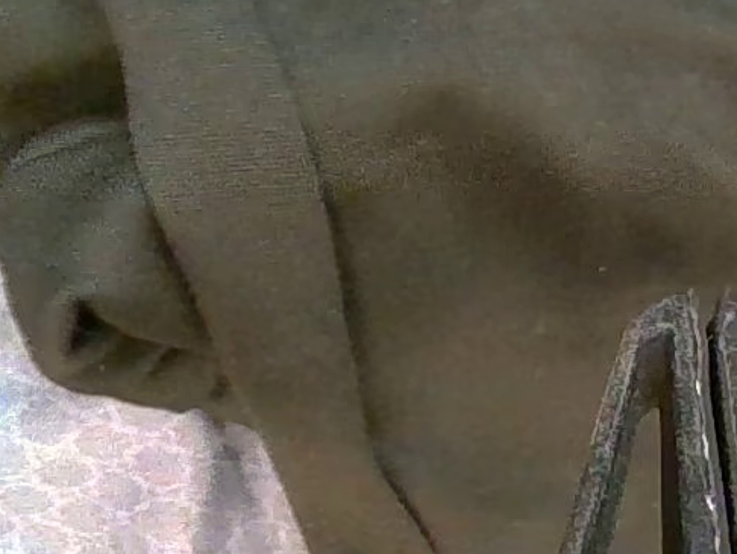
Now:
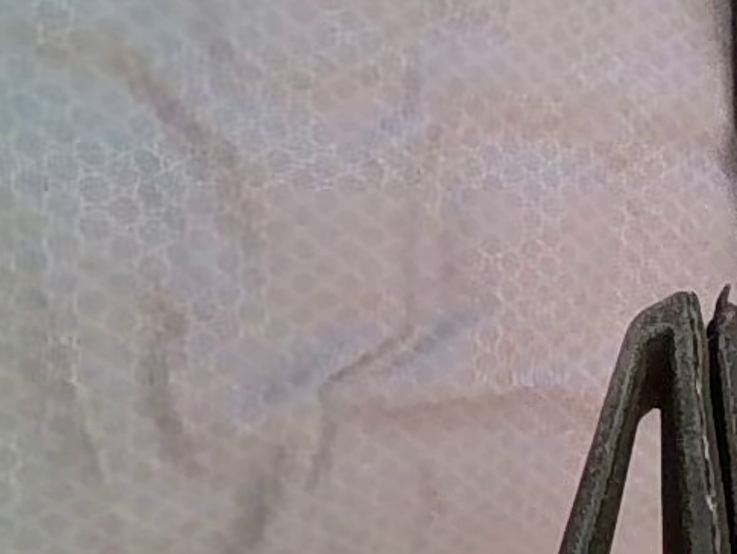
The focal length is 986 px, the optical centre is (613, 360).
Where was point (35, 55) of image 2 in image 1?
out of view
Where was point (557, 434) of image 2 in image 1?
hidden
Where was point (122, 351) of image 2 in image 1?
out of view
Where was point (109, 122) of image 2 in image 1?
out of view
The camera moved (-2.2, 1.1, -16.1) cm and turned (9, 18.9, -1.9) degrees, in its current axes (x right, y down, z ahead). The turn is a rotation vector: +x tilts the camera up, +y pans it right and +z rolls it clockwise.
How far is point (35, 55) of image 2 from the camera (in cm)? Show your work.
In image 1: out of view, so can't triangulate
Depth by eye: about 23.1 cm
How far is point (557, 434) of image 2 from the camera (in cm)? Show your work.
In image 1: hidden, so can't triangulate
Depth by eye: about 31.9 cm
